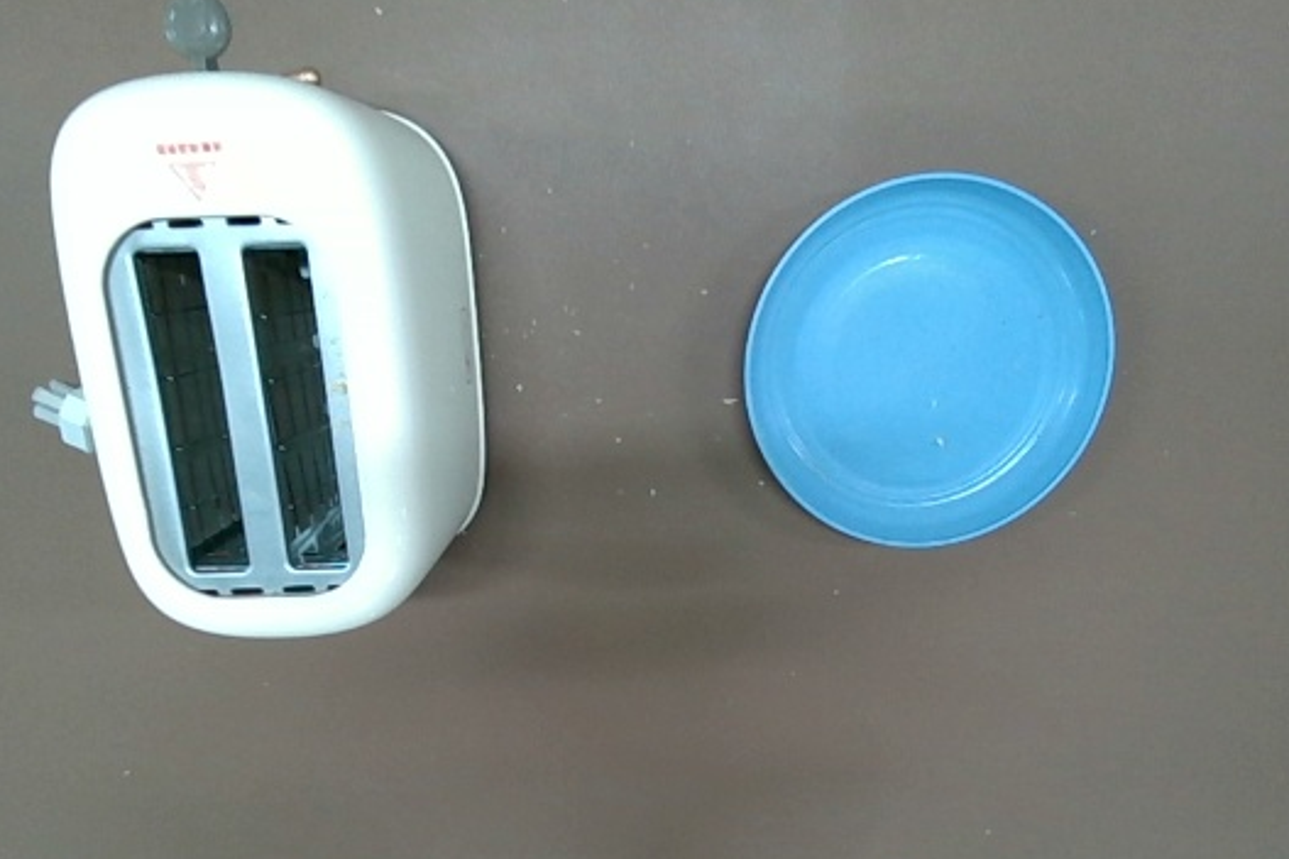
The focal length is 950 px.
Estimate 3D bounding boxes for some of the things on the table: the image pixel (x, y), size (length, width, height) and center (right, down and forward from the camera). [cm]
white toaster: [267, 280]; [24.2, 20.2, 16.4]; [-16.5, -2.4, 45.4] cm
blue plate: [930, 358]; [19.4, 19.3, 1.7]; [15.4, -3.4, 52.6] cm

